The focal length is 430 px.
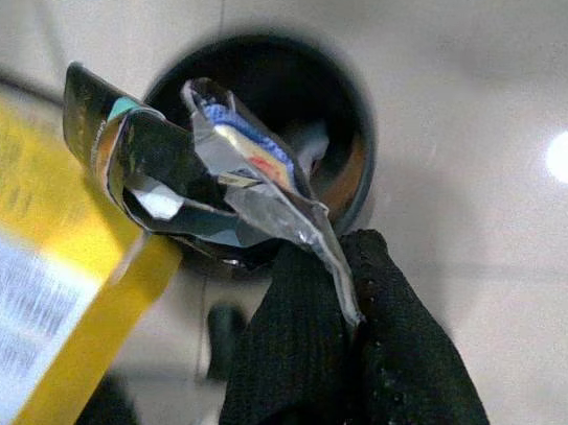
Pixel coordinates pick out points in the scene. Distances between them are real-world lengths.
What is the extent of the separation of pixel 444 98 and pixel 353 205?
1.115 ft

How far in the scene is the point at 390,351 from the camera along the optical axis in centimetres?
5.9

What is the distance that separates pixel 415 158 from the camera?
60.9 centimetres

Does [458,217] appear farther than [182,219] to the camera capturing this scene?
Yes

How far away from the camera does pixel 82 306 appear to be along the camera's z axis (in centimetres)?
15.5

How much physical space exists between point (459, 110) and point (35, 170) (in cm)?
57.5

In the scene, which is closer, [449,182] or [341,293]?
[341,293]

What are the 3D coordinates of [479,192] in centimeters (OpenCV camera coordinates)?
(27.4, -2.8, 58.0)

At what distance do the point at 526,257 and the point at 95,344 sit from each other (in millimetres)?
554

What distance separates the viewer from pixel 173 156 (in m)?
0.099

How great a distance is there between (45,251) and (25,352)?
35mm

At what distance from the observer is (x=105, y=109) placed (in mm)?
106

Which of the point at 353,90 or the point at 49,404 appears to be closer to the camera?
the point at 49,404

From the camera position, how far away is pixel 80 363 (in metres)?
0.160

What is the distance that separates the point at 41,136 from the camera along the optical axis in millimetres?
163

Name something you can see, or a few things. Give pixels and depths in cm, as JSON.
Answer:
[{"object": "crumpled wrapper", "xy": [194, 176], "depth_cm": 9.6}]

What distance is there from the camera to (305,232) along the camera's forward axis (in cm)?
7.2

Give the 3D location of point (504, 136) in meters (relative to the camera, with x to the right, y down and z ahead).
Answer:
(0.310, -0.107, 0.580)
